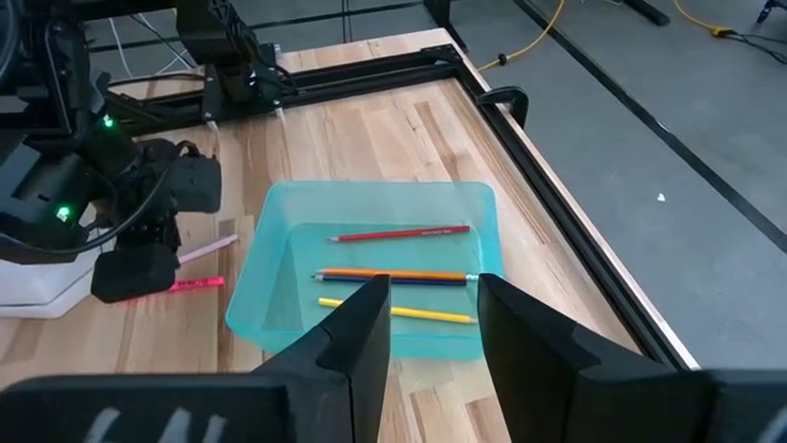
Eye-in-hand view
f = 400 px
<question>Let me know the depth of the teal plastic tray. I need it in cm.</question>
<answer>43.9 cm</answer>
